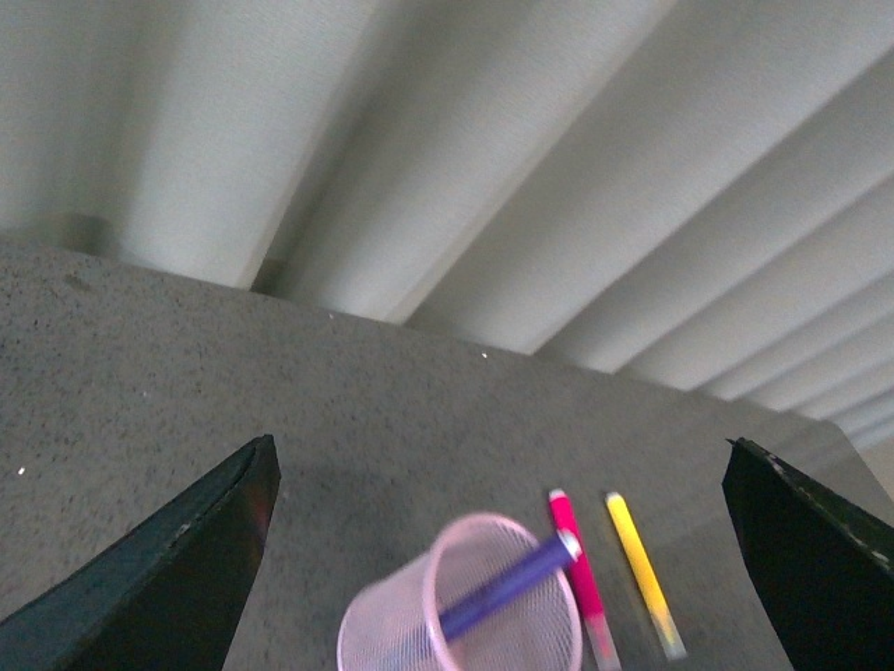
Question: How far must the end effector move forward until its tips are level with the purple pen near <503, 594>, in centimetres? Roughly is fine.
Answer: 10

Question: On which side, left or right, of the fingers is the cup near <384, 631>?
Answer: left

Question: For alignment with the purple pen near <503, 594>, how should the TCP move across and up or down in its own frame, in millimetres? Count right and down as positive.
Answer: 20, 178

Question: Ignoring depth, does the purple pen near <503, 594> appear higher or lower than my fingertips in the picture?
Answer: lower

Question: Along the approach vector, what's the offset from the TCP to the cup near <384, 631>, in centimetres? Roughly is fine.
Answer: 8

